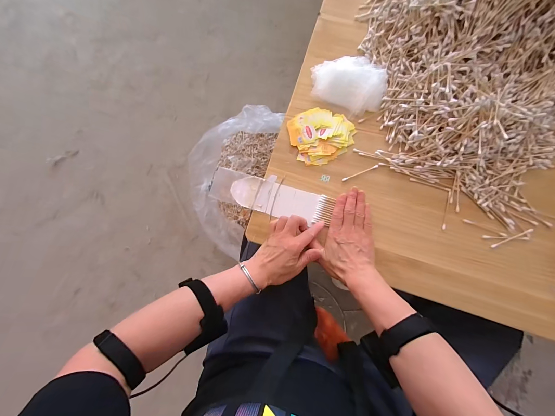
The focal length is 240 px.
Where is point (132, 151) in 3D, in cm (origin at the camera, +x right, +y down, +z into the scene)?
(-70.5, -27.6, 117.7)

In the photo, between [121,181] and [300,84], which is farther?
[121,181]

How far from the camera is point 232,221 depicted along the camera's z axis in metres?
0.88

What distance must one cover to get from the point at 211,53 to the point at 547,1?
1.16 meters

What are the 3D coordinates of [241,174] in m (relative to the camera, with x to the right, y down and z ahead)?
(-0.070, -0.064, 0.467)

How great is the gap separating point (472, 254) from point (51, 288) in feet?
5.01

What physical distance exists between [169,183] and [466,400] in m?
1.13

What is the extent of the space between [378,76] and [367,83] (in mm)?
25

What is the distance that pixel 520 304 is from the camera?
39.6 centimetres

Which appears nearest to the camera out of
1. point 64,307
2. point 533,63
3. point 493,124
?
point 493,124

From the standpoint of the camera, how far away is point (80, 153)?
1.25 meters

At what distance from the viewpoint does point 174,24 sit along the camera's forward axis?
4.136 ft

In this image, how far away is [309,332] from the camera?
0.43 m

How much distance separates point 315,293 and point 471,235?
1.927ft

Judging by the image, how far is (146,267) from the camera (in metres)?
1.07

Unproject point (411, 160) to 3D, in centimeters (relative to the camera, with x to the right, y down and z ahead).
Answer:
(23.8, -8.3, 42.9)

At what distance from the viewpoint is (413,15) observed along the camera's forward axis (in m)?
0.44

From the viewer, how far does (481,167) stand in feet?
1.34

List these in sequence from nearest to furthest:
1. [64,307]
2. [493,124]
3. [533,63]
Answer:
[493,124] < [533,63] < [64,307]

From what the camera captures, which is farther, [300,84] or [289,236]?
[300,84]

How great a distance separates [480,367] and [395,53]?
1.918 ft

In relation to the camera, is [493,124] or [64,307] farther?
[64,307]

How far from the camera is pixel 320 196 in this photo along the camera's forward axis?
45.2 cm
